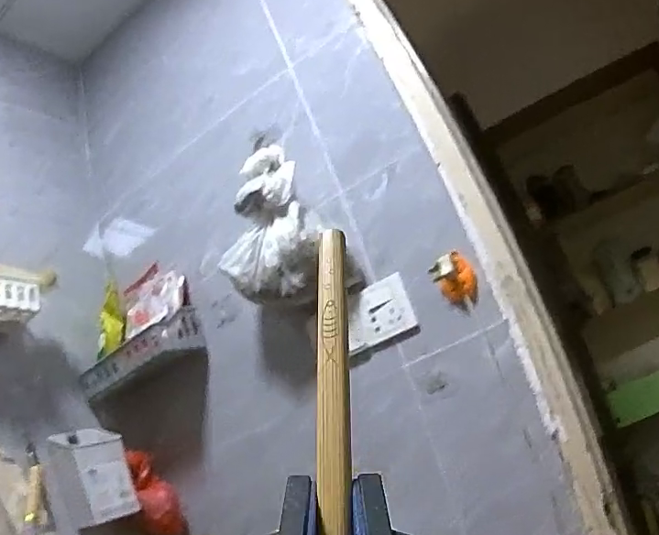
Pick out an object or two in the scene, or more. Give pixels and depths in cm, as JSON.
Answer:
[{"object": "plain bamboo chopstick", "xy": [334, 394], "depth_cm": 12.5}]

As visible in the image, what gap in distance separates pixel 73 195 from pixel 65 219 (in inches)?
3.24

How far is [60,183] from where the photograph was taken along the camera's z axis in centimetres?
119.5

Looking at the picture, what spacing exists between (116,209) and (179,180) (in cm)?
20.2

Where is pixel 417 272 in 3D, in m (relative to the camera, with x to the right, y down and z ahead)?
(0.127, 0.006, 0.810)

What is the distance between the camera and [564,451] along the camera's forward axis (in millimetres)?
663

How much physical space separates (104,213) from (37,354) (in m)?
0.40

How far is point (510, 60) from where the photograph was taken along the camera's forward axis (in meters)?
1.90

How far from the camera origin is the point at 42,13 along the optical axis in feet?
4.09

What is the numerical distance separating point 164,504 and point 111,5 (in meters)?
1.24

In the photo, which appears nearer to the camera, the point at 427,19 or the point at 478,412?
the point at 478,412

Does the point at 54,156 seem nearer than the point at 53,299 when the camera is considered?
No

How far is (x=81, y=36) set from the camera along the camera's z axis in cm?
137.0

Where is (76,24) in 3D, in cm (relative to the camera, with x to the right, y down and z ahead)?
(-67.5, -68.4, 132.5)

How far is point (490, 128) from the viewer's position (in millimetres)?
2095

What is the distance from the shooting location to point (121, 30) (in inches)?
54.00

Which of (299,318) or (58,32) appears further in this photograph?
(58,32)

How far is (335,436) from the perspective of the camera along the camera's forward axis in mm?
116
